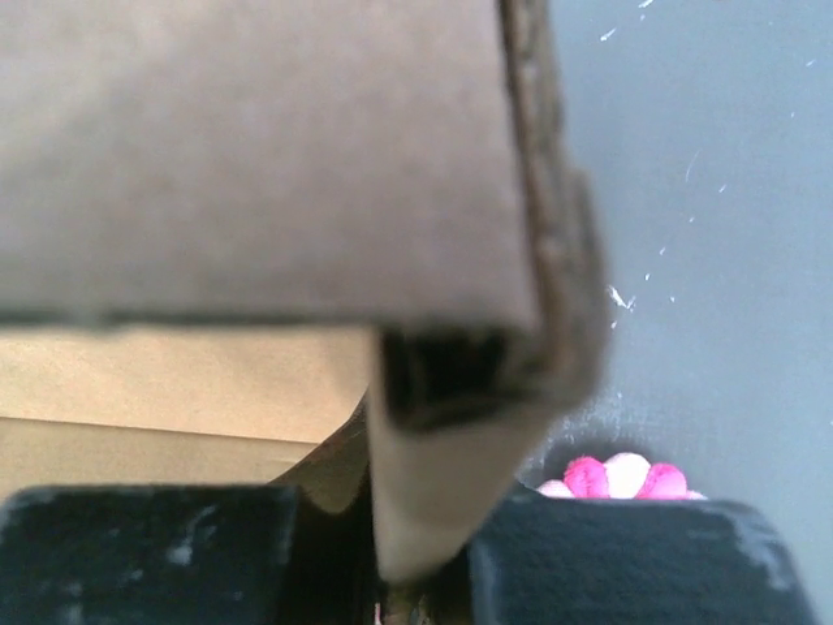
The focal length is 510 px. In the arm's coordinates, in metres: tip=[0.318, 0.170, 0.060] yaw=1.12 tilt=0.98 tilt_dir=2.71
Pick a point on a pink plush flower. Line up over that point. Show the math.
Pink plush flower: pixel (626, 475)
Spot straight below the gripper: (407, 382)
Error right in the picture ≈ 0.076 m
Error up in the picture ≈ -0.031 m
Picture right, in the arm's axes = (cos(yaw), sin(yaw)) = (cos(1.12), sin(1.12)) = (0.436, 0.900)
Picture up, in the arm's axes = (-sin(yaw), cos(yaw)) = (-0.900, 0.436)
Move = error right × picture right + error up × picture up = 0.076 × (0.436, 0.900) + (-0.031) × (-0.900, 0.436) = (0.061, 0.055) m
Goal = tip + move = (0.318, 0.170) + (0.061, 0.055) = (0.379, 0.225) m
Distance to move = √(0.061² + 0.055²) = 0.082 m
Lined up before moving (within 0.02 m)? 0.082 ≥ 0.02, so no
